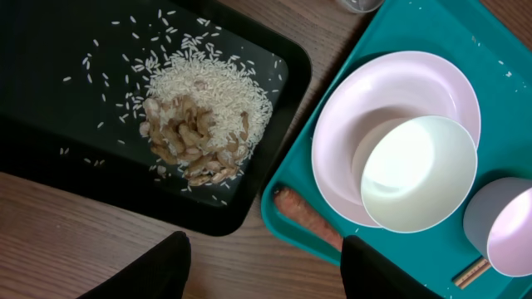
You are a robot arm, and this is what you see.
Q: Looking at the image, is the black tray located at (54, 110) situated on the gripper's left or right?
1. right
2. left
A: 2
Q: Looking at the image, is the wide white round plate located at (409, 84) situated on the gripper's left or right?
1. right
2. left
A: 1
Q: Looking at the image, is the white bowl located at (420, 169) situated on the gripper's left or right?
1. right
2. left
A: 1
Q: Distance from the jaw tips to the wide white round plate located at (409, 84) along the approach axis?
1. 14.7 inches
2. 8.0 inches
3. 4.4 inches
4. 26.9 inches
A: 2
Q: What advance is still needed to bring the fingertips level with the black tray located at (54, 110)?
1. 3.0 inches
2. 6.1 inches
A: 2
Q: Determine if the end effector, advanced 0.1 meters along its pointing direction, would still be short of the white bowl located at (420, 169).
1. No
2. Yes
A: 2
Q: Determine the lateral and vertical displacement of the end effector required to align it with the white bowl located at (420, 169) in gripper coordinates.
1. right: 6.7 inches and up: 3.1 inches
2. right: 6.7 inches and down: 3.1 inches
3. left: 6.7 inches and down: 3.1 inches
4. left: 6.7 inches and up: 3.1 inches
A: 2
